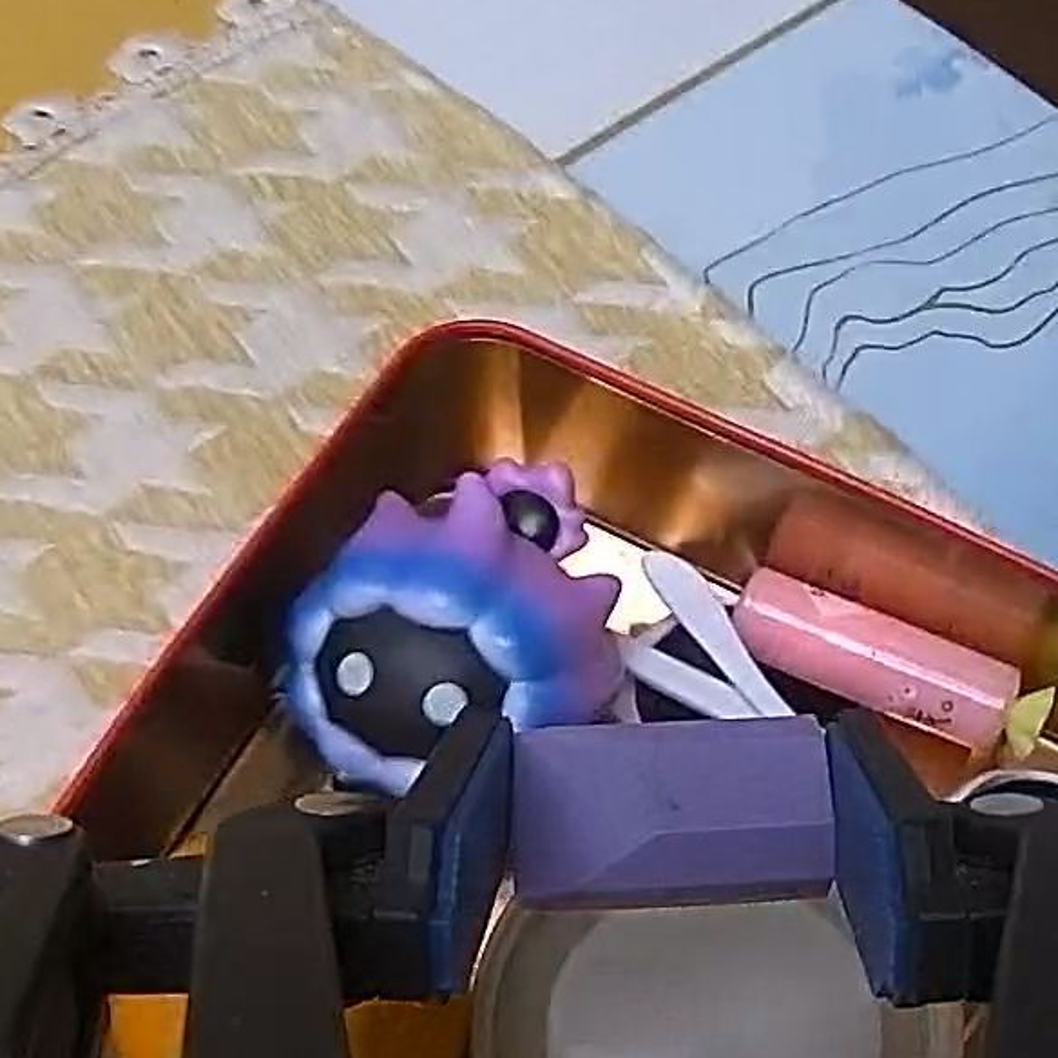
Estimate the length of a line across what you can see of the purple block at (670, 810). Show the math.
Physical size ≈ 1.9 cm
Opposite edges: (666, 724), (675, 907)
Size in pixels = √((675 − 666)² + (907 − 724)²) = 183 px
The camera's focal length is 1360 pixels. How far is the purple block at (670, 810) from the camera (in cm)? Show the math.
Depth = focal length × physical size / size in pixels = 1360 × 1.9 / 183 = 14.1 cm
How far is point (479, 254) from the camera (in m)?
0.32
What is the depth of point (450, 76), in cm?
35.1
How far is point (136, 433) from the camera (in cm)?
27.7
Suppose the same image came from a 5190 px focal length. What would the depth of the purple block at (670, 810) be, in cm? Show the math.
Depth = focal length × physical size / size in pixels = 5190 × 1.9 / 183 = 53.9 cm
